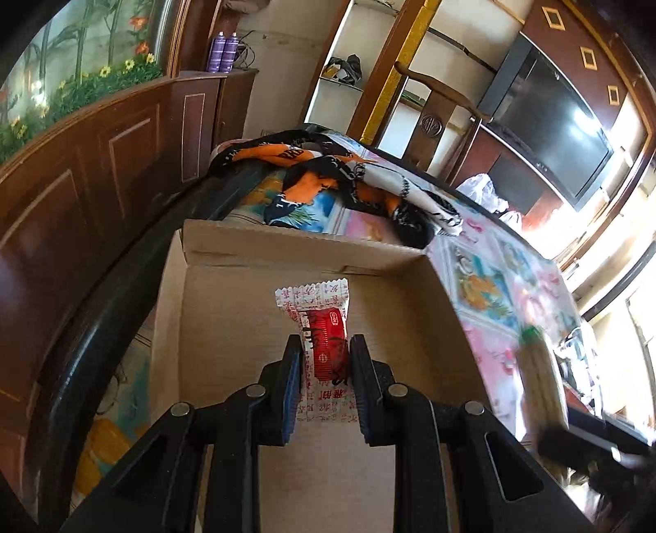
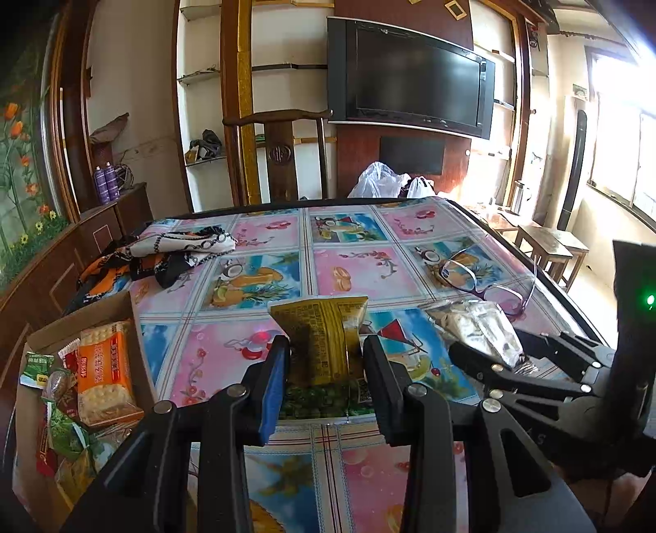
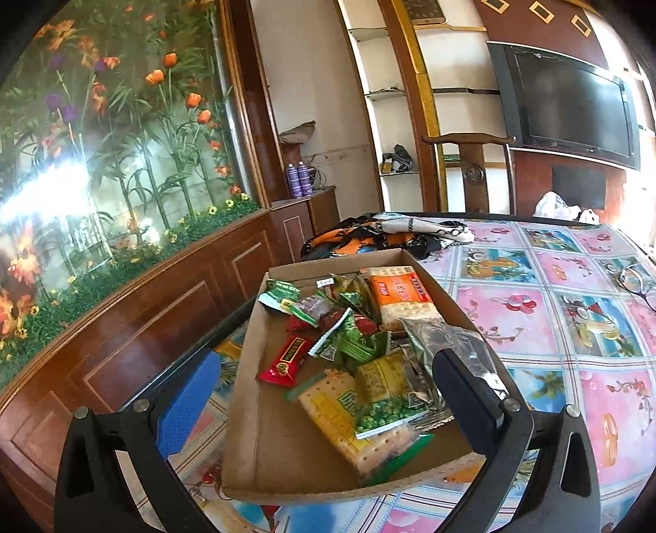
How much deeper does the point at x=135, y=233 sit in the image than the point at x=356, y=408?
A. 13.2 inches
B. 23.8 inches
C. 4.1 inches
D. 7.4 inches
B. 23.8 inches

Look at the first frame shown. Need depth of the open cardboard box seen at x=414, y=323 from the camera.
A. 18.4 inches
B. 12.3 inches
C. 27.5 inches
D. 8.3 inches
D. 8.3 inches

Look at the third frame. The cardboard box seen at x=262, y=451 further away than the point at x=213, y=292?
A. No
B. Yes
A. No

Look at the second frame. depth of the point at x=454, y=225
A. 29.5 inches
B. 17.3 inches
B. 17.3 inches

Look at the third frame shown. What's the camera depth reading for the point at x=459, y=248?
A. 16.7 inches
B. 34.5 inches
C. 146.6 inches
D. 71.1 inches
A. 16.7 inches

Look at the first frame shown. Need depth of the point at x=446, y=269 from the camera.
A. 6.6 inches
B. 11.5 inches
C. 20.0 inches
B. 11.5 inches

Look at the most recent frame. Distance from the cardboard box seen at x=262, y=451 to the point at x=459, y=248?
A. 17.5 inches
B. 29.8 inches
A. 17.5 inches

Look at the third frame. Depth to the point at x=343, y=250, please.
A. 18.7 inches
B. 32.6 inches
A. 18.7 inches

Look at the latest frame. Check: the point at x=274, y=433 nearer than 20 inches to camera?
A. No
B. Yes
B. Yes

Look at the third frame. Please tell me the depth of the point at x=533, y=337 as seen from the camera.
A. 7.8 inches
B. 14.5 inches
A. 7.8 inches

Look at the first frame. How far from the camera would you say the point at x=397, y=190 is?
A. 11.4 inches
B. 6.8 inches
A. 11.4 inches

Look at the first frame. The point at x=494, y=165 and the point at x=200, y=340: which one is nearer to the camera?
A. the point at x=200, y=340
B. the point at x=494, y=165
A. the point at x=200, y=340

